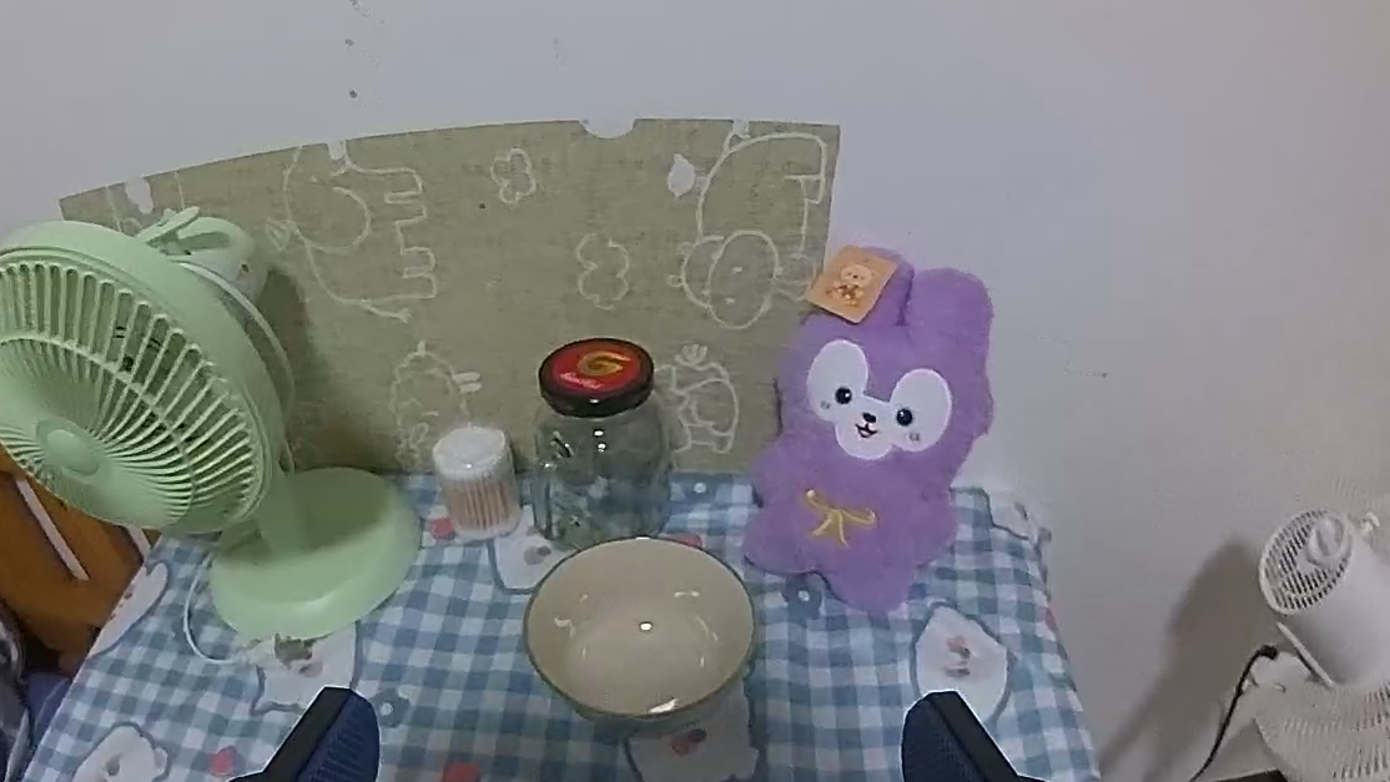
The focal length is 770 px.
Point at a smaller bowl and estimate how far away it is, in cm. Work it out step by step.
Location: (640, 632)
Edge pixels: (569, 556), (715, 701)
Size in pixels = √((715 - 569)² + (701 - 556)²) = 206 px
True size ≈ 11.9 cm
Depth = focal length · true size / size in pixels = 770 · 11.9 / 206 = 44.5 cm
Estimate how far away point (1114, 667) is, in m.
0.725
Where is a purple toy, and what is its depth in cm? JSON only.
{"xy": [890, 397], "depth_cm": 43.4}
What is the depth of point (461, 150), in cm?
44.0
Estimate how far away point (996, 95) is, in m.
0.382
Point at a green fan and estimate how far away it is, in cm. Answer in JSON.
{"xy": [127, 368], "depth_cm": 29.5}
